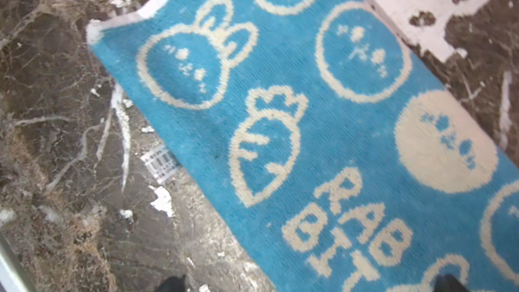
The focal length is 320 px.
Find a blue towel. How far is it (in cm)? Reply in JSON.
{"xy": [353, 175], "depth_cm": 16.8}
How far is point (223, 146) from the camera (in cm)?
16.3
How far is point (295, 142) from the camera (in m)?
0.171
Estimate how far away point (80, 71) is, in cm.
19.4
